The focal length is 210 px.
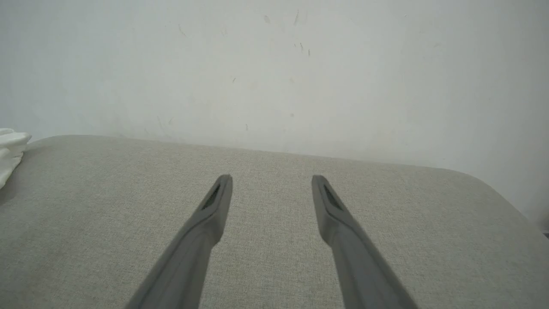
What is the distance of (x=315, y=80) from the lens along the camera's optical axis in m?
0.502

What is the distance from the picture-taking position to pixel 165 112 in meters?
0.606

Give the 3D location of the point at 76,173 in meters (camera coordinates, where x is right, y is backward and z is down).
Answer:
(-0.355, -0.363, 0.006)

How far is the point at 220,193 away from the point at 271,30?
483mm

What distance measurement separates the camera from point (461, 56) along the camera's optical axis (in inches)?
16.93

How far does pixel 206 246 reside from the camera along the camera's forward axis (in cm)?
7.5

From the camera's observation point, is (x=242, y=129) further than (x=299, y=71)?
Yes

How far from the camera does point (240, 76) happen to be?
1.709 ft

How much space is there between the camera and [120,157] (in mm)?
412

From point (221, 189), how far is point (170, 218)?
226 millimetres

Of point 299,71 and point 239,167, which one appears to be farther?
point 299,71

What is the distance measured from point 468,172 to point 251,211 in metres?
0.626

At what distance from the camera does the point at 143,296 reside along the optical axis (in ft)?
0.174

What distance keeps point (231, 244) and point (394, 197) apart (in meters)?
0.270

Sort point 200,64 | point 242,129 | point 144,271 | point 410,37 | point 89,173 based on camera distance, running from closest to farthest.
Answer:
point 144,271 → point 89,173 → point 410,37 → point 200,64 → point 242,129

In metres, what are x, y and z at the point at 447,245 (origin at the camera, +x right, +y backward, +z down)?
(0.228, -0.274, 0.100)

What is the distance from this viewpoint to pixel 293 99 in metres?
0.533

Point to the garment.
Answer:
(8, 150)
